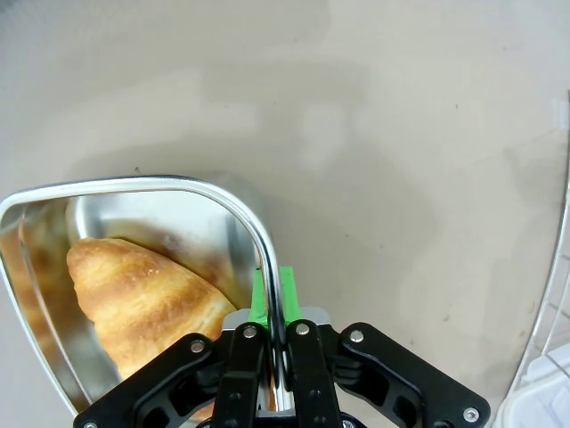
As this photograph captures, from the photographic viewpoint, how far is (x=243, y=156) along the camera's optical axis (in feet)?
0.503

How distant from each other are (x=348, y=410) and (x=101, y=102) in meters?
0.250

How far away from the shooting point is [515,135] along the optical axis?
149mm

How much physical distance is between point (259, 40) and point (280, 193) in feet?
0.251

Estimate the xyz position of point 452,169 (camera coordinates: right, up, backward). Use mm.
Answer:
(89, 28, -155)

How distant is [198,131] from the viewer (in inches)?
5.90

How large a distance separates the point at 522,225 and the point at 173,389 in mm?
204

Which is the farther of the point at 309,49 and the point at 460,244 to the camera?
the point at 460,244

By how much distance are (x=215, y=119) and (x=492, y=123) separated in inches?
5.83

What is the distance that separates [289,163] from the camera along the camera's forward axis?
15.5 centimetres

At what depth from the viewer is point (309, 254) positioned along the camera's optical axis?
0.167m

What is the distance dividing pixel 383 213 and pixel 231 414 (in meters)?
0.123

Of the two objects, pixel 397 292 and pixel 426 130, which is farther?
pixel 397 292

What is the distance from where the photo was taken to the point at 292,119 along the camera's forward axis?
149 millimetres

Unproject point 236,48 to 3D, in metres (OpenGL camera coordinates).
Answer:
(-0.024, 0.083, -0.139)

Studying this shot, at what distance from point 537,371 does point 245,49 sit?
30.2 centimetres

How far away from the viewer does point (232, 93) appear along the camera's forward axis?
145 mm

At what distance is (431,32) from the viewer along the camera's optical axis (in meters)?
0.135

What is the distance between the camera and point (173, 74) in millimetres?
141

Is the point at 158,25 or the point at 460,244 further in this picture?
the point at 460,244

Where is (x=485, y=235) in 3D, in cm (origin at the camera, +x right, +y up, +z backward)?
(11.8, -0.8, -16.5)
